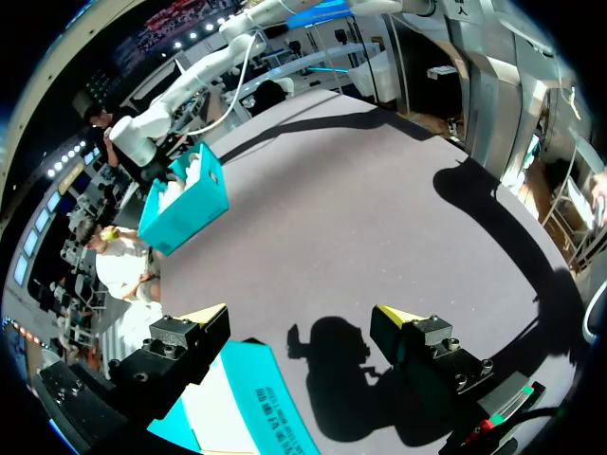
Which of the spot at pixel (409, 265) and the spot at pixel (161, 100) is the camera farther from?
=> Looking at the spot at pixel (409, 265) and the spot at pixel (161, 100), the one further back is the spot at pixel (161, 100).
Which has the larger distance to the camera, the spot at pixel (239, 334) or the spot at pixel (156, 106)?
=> Of the spot at pixel (239, 334) and the spot at pixel (156, 106), the one with the larger depth is the spot at pixel (156, 106).
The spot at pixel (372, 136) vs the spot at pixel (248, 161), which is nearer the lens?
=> Comparing the spot at pixel (372, 136) and the spot at pixel (248, 161), the smaller distance from the camera belongs to the spot at pixel (372, 136).
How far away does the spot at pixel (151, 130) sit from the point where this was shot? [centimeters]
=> The estimated depth of the spot at pixel (151, 130) from the camera is 44.5 centimetres.
